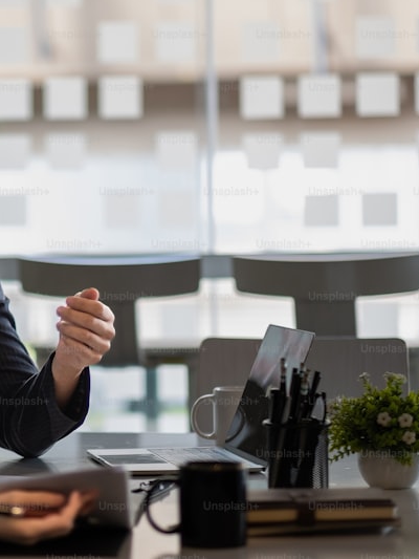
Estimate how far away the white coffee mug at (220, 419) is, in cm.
355.7
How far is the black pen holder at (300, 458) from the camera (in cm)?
325.5
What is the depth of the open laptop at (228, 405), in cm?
345.3
